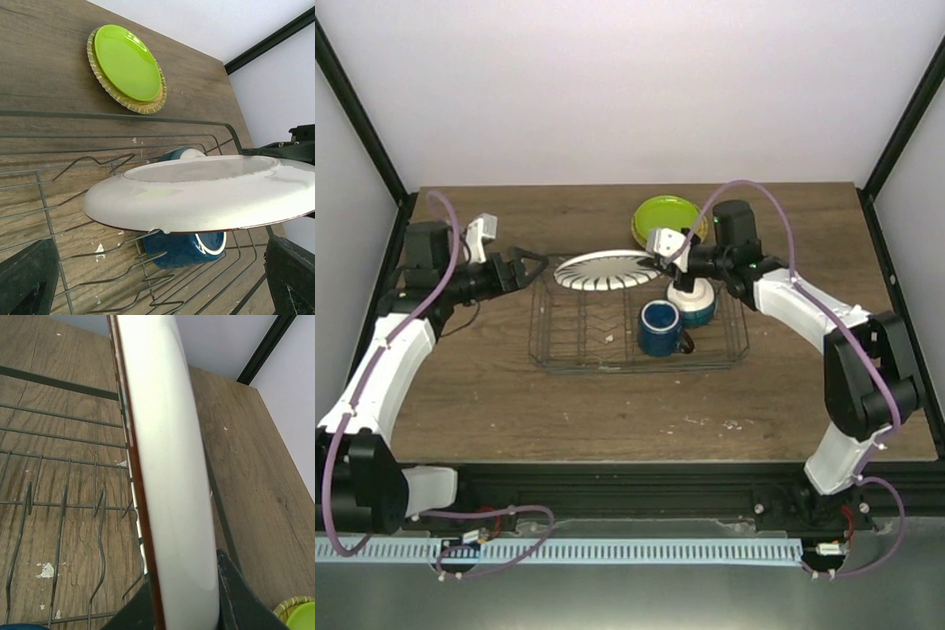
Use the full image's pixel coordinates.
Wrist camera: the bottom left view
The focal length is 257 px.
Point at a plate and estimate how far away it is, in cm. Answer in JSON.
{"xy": [171, 479], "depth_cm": 5.2}
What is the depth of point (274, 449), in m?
0.561
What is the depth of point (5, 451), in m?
0.296
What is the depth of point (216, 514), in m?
0.378
